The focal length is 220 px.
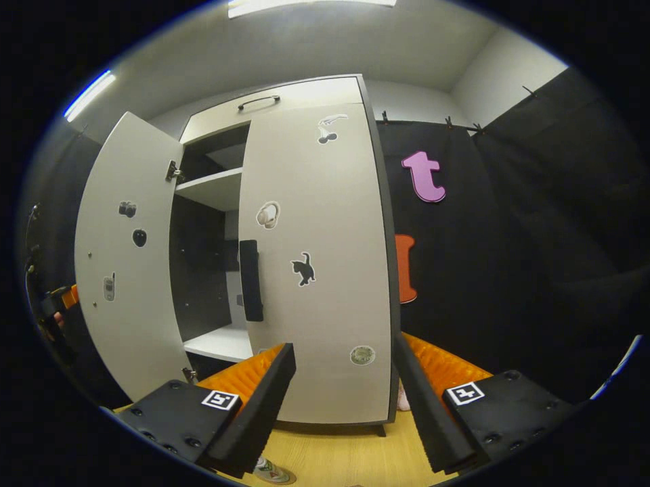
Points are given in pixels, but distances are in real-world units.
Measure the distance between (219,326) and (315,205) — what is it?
612 mm

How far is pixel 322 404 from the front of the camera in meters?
0.327

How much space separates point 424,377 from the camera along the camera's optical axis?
7.9 cm

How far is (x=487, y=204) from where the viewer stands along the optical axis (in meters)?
0.799

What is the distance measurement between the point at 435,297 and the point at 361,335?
25.36 inches

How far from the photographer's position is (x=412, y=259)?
2.796 feet

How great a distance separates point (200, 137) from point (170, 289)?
0.464 m

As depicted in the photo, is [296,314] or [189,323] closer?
[296,314]

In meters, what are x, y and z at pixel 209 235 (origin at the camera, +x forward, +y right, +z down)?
(0.655, -0.388, -0.034)

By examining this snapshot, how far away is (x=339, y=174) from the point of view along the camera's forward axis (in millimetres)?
359

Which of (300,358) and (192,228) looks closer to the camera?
(300,358)

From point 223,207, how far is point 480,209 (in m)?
1.078

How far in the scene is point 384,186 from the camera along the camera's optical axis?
1.137 feet

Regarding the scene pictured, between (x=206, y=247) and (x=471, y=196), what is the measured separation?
3.669ft

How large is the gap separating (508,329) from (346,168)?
108.5 centimetres

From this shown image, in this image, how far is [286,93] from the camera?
1.424 feet

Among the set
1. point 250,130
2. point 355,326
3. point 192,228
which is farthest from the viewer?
point 192,228

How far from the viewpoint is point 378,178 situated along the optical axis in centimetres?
34.9

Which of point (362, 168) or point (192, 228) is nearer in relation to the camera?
point (362, 168)

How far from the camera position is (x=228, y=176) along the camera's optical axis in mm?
434

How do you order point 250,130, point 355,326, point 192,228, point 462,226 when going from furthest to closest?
point 462,226 > point 192,228 > point 250,130 > point 355,326

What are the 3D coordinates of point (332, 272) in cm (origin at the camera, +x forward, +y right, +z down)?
(34.2, 1.1, 5.3)

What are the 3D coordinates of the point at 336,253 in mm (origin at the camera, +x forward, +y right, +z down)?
(344, 19, 19)
